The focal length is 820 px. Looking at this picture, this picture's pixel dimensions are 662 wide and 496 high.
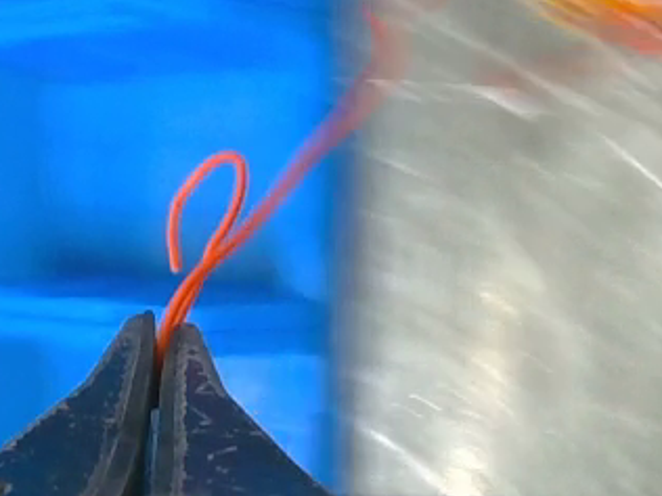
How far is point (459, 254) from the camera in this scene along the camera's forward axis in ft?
1.39

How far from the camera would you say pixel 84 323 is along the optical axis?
37.7 cm

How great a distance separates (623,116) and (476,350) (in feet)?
0.42

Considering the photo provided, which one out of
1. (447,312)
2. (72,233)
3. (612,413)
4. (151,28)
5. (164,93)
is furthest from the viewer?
(72,233)

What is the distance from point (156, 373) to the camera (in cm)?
11.4

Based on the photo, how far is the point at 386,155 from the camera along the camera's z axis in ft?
1.43

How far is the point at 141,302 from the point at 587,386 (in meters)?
0.21

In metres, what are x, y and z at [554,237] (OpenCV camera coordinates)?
(0.103, -0.005, 0.406)

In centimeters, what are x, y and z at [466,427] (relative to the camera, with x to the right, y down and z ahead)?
(6.6, 9.0, 42.6)

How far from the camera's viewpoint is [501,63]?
1.350ft

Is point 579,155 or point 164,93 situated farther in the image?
point 164,93

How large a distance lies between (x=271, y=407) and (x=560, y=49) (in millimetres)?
234

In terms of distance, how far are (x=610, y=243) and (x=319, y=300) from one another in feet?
0.45

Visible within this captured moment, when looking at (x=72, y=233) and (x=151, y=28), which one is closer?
(x=151, y=28)

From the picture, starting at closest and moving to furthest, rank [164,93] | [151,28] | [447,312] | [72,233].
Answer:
1. [151,28]
2. [447,312]
3. [164,93]
4. [72,233]

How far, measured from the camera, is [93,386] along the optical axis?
0.340 ft

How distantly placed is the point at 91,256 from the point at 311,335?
179 mm

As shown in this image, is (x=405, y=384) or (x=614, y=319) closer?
(x=614, y=319)

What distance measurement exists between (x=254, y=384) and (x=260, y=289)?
5.1 cm

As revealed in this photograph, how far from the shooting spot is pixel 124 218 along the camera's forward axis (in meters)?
0.50

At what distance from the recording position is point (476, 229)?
0.42m

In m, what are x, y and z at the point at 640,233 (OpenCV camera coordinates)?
(0.137, -0.007, 0.392)

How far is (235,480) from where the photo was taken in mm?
77
